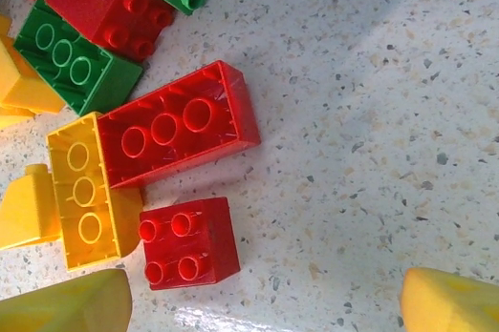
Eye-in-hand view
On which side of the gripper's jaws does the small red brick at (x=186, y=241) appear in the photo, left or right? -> Left.
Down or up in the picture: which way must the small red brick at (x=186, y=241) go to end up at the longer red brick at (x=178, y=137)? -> Up.
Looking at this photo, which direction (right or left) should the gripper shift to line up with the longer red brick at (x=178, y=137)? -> Left.
